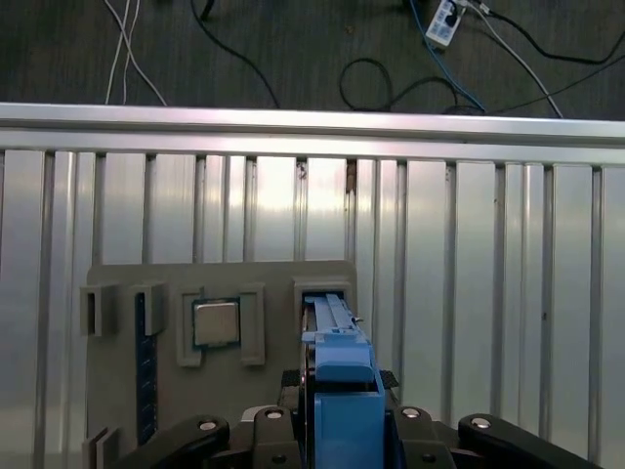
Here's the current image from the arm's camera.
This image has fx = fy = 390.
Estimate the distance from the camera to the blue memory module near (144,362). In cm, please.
28 centimeters

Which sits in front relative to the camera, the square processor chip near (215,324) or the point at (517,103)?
The square processor chip near (215,324)

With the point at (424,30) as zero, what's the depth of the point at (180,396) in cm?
-86 centimeters

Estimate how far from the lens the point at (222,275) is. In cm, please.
30 centimeters

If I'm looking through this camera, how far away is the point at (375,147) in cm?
31 centimeters

